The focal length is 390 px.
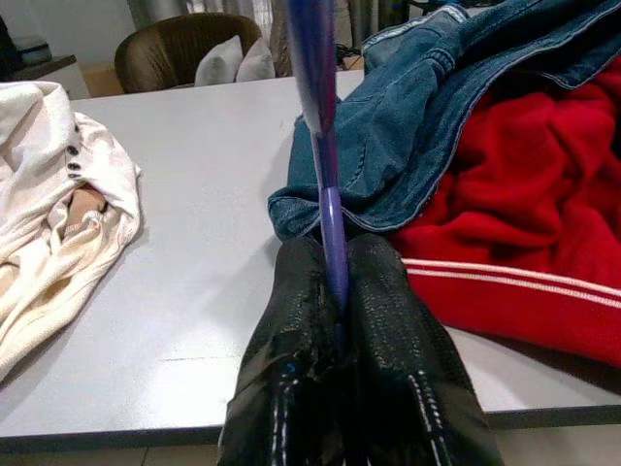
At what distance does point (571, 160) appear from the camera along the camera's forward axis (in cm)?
22.9

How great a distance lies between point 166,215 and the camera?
36.6 cm

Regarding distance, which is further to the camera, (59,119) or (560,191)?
(59,119)

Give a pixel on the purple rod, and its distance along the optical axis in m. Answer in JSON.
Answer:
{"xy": [325, 194], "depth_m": 0.090}

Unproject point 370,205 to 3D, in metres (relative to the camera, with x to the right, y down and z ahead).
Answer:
(0.040, -0.016, 0.268)

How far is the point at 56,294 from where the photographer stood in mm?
263

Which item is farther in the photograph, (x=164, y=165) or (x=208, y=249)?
(x=164, y=165)

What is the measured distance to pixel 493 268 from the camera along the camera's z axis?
0.195m

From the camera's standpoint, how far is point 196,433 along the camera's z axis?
196mm

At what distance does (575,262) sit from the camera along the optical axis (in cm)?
20.7

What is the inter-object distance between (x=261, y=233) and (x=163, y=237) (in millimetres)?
87

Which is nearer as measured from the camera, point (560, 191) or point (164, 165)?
point (560, 191)

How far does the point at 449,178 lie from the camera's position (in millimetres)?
267

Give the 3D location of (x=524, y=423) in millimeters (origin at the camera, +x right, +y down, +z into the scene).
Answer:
(101, 93, 185)

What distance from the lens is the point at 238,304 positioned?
26.1 cm

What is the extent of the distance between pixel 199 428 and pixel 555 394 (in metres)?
0.175

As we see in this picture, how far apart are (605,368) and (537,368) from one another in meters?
0.031

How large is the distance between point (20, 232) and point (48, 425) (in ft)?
0.544
